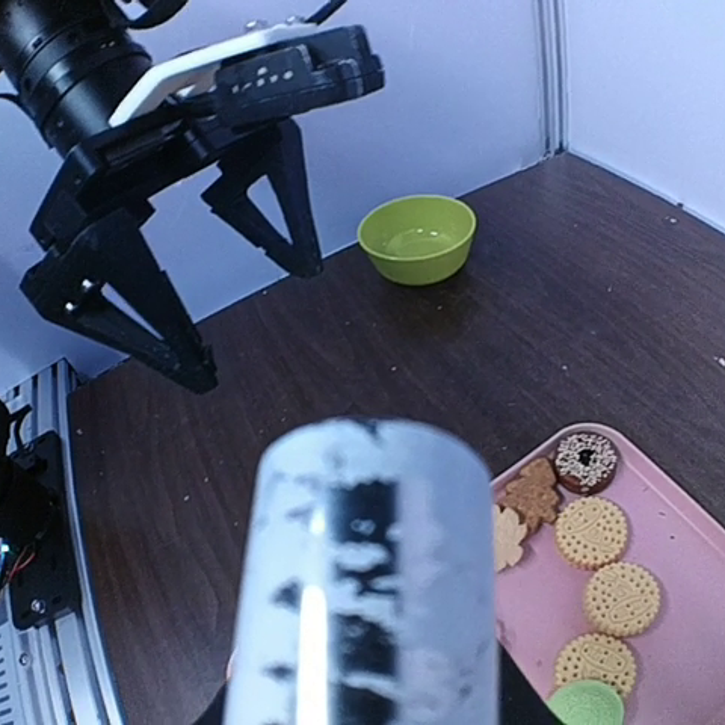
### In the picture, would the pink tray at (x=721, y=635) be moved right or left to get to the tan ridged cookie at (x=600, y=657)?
Left.

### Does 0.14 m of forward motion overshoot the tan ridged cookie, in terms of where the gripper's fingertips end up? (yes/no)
Yes.

